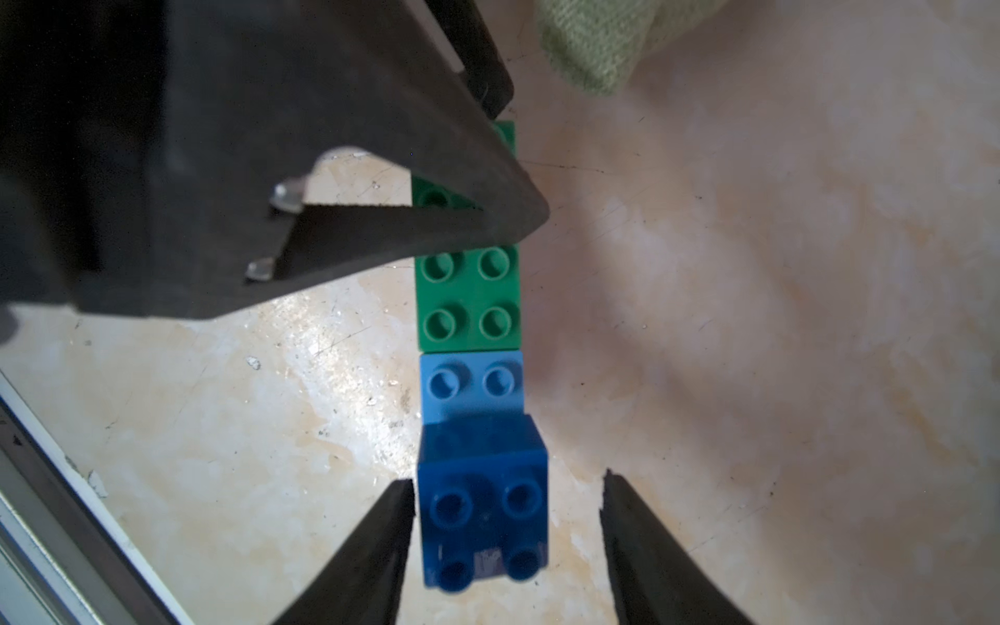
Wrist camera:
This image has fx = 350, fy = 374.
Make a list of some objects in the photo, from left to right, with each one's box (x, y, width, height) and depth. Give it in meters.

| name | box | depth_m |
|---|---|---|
| green toy block | [416, 246, 105, 108] | 0.108 |
| dark blue toy block | [417, 414, 131, 178] | 0.090 |
| dark blue toy block | [420, 351, 104, 74] | 0.106 |
| green cloth | [536, 0, 192, 95] | 0.093 |

